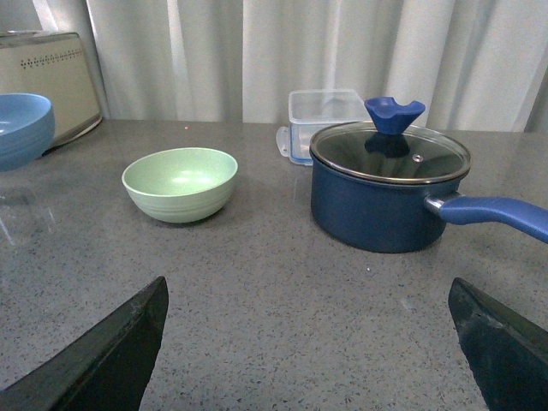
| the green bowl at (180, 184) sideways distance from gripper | 13.9 cm to the left. |
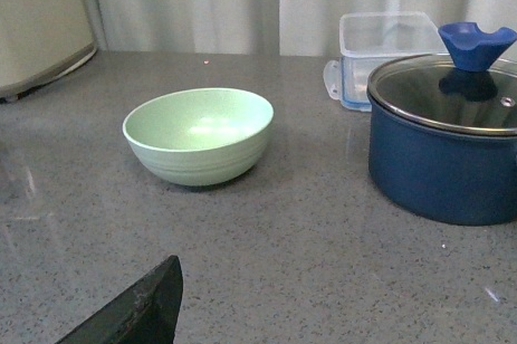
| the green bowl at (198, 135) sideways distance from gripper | 13.9 cm to the left. |
